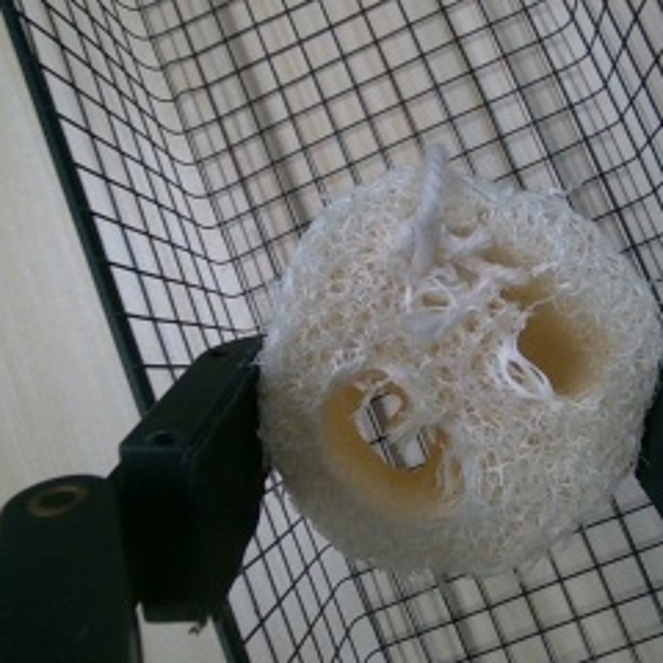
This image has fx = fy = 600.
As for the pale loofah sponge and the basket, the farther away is the basket.
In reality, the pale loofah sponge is 50 mm wide.
